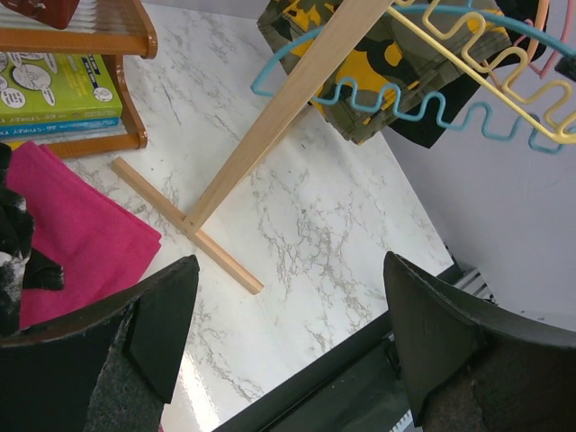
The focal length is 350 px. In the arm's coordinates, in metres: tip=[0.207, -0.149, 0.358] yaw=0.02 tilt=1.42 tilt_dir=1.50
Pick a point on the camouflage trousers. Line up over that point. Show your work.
Camouflage trousers: at (391, 54)
Spot straight below the gripper: (140, 362)
Error right in the picture: about 0.188 m
Error up in the picture: about 0.352 m
Picture right, in the arm's axes = (cos(yaw), sin(yaw)) = (cos(0.02), sin(0.02)) = (1.000, 0.020)
Picture up, in the arm's axes = (-sin(yaw), cos(yaw)) = (-0.020, 1.000)
Move = error right * picture right + error up * picture up = 0.188 * (1.000, 0.020) + 0.352 * (-0.020, 1.000) = (0.181, 0.356) m
Target = tip + move = (0.207, -0.149) + (0.181, 0.356) = (0.388, 0.207) m
Distance to move = sqrt(0.181^2 + 0.356^2) = 0.399 m
Lined up to begin with (within 0.02 m)? 0.399 >= 0.02, so no
